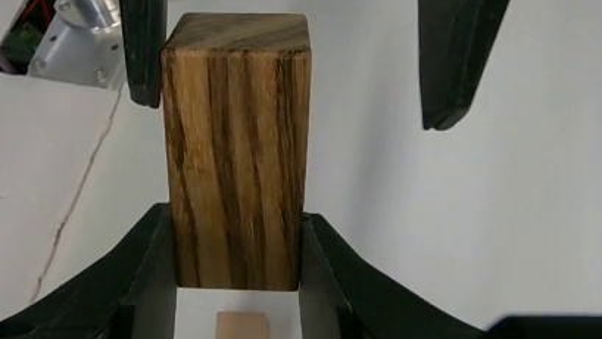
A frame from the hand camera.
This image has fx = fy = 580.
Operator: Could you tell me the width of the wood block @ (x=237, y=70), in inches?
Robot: 1.1 inches.
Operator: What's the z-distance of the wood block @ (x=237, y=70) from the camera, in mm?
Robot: 112 millimetres.
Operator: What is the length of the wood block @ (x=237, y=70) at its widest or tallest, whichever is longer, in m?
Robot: 0.063 metres.
